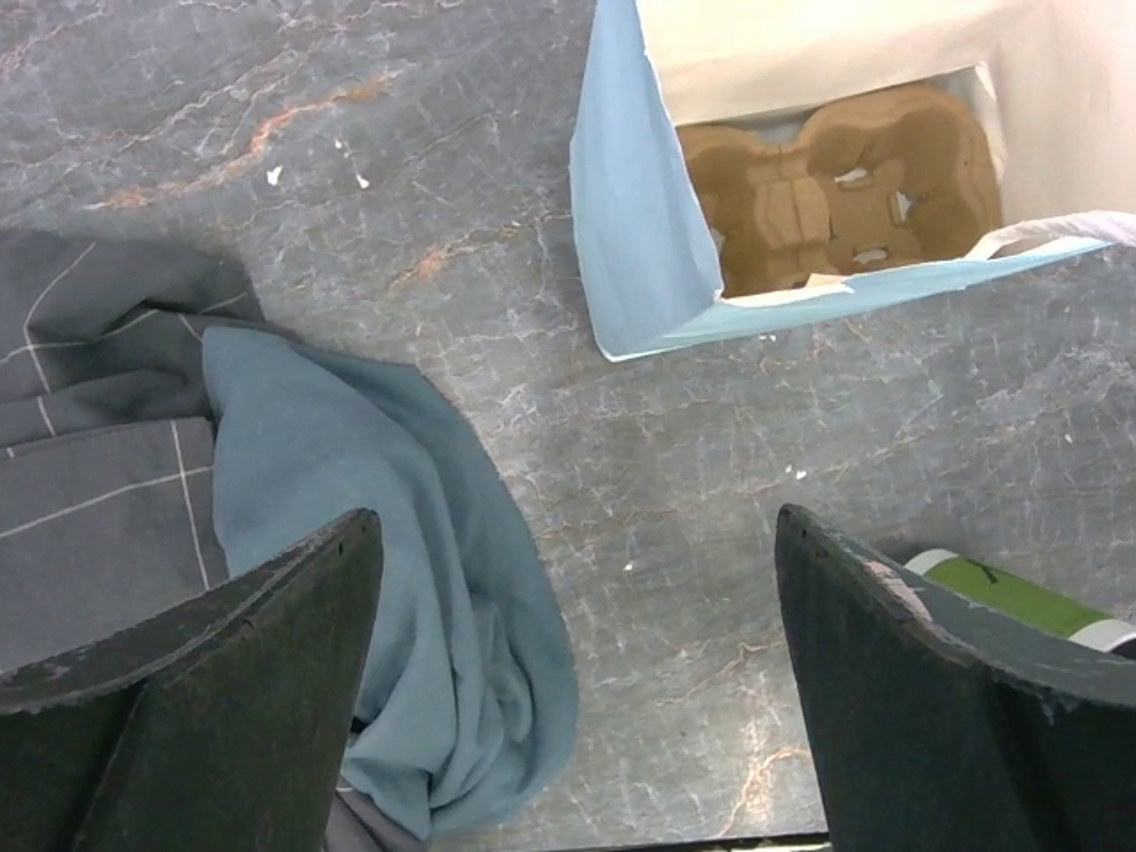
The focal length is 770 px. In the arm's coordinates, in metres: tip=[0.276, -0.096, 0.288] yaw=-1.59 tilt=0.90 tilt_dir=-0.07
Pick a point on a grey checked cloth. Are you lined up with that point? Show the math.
Grey checked cloth: at (18, 480)
Where the gripper would land if lowered vertically: (550, 470)
Error right in the picture ~ -0.231 m
Error up in the picture ~ 0.002 m
Picture right, in the arm's axes = (cos(yaw), sin(yaw)) = (cos(-1.59), sin(-1.59)) = (-0.019, -1.000)
Picture up, in the arm's axes = (-sin(yaw), cos(yaw)) = (1.000, -0.019)
Move = error right * picture right + error up * picture up = -0.231 * (-0.019, -1.000) + 0.002 * (1.000, -0.019) = (0.006, 0.231) m
Goal = tip + move = (0.276, -0.096) + (0.006, 0.231) = (0.282, 0.135) m
Distance to move = sqrt(0.006**2 + 0.231**2) = 0.231 m
Lined up (within 0.02 m)? 0.231 >= 0.02, so no
